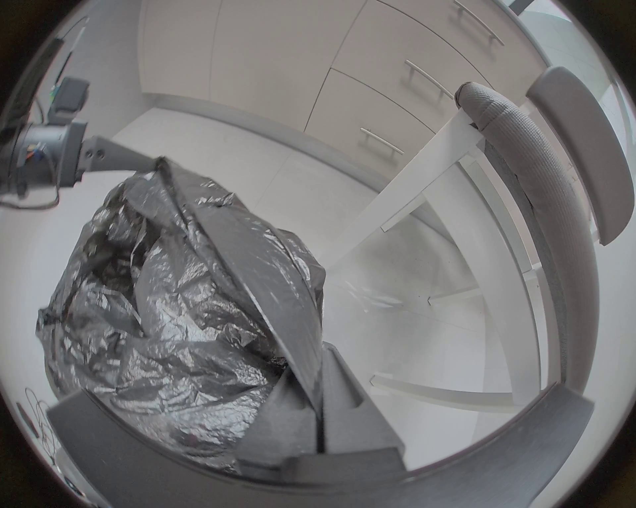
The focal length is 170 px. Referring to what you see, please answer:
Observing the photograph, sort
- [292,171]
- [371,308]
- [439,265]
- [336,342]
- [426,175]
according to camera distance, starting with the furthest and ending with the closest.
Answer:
1. [439,265]
2. [292,171]
3. [371,308]
4. [336,342]
5. [426,175]

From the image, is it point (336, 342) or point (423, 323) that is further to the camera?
point (423, 323)

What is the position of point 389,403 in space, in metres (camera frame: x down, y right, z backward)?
(0.439, 0.210, -0.381)

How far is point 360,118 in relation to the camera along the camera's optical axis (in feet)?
1.350

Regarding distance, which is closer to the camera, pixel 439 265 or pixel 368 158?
pixel 368 158

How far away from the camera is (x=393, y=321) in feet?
1.596

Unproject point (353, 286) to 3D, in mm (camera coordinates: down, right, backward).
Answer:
(92, 101, -483)

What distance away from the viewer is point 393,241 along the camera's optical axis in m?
0.614

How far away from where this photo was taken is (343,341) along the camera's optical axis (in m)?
0.410

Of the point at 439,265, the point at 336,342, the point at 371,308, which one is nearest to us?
the point at 336,342

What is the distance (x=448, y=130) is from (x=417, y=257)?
63.5 cm

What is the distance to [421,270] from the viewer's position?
0.619 metres

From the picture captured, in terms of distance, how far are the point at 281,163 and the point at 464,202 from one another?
0.587 metres

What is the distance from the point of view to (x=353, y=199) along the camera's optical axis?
0.617m

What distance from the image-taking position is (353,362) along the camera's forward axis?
1.304ft

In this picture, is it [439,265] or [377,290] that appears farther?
[439,265]

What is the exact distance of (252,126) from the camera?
1.808 feet

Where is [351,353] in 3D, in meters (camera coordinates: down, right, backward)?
(0.259, 0.088, -0.406)

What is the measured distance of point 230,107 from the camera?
0.471 meters

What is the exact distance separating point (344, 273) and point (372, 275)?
10.0 cm

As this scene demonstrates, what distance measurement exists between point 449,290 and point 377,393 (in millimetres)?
563

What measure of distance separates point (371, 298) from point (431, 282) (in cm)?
33.5

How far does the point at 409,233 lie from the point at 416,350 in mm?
458
